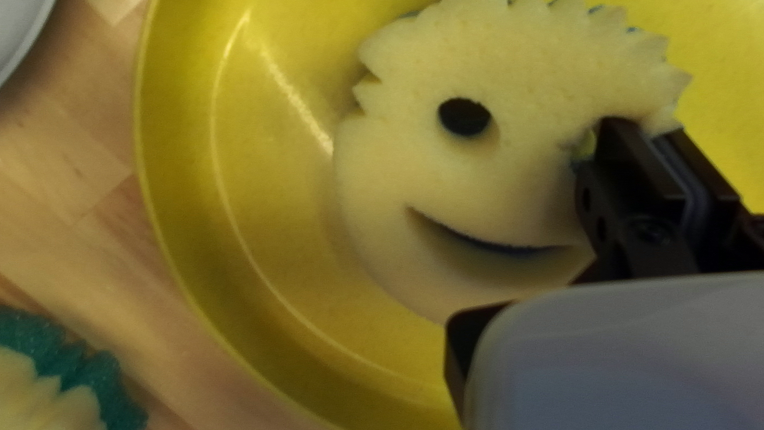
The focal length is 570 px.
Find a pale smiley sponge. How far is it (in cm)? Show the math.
Position in the image: (490, 87)
Edges: (358, 54), (572, 196)
Apparent size = sqrt((572 - 358)**2 + (196 - 54)**2) = 257 px
Real size ~ 6.9 cm
Distance from the camera = focal length * real size / apparent size = 570 * 6.9 / 257 = 15.3 cm
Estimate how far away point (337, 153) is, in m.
0.16
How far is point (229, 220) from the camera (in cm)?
20.9
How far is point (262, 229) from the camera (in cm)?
21.1
